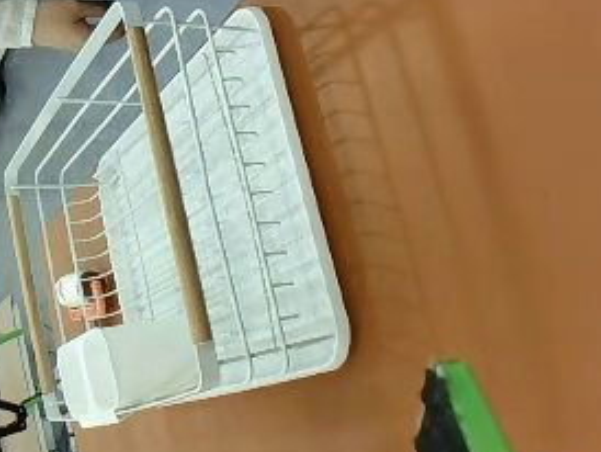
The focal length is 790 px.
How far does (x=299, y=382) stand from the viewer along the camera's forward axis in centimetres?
69.5

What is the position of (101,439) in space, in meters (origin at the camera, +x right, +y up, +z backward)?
(-0.305, -0.337, -1.184)

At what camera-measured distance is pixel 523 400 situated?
0.48 meters

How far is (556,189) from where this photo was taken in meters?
0.45

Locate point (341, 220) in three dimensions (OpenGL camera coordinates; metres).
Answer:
(0.033, 0.004, -0.632)

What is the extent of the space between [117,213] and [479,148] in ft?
2.17

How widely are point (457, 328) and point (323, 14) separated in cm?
27.5

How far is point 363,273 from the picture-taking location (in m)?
0.61

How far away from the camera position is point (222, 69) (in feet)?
2.53

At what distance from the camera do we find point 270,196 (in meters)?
0.72

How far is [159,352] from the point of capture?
0.76 m

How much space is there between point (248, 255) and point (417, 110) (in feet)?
0.89

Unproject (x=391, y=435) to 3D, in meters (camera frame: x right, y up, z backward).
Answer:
(0.072, -0.160, -0.594)

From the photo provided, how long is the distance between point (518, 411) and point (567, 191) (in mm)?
142

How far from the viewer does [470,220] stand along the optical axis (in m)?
0.51

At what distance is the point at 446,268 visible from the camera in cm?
53.5

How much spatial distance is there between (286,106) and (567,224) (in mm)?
301
